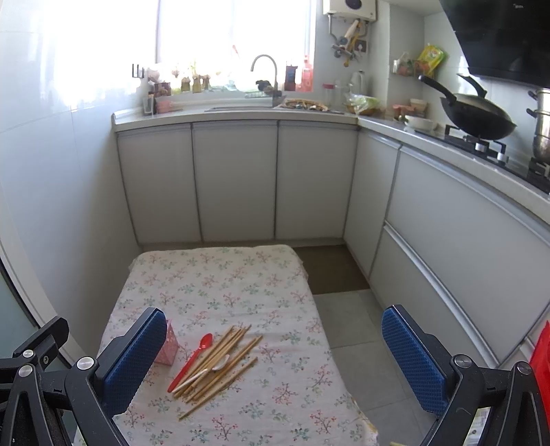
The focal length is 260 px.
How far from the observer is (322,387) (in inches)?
18.52

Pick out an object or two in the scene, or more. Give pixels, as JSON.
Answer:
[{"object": "holder", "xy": [168, 347]}]

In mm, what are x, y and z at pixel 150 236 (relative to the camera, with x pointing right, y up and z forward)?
(-687, -26, 1282)

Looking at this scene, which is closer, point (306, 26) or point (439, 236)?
point (439, 236)

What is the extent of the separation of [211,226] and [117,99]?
2.726 ft

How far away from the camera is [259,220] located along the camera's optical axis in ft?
4.309

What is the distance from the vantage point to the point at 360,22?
118.2 cm

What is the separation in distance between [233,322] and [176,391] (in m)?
0.242

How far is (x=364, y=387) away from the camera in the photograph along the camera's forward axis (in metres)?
0.742

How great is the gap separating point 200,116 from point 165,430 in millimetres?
1118

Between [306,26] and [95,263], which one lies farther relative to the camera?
[306,26]

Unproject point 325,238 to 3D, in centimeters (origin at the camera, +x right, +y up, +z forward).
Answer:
(27.3, -4.1, 143.7)

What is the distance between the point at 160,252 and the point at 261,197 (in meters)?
0.572

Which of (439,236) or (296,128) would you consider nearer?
(439,236)

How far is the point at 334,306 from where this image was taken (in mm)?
1093

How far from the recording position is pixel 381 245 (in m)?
1.005

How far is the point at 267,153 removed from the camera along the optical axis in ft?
3.755

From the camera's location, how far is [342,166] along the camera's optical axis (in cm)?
121.8
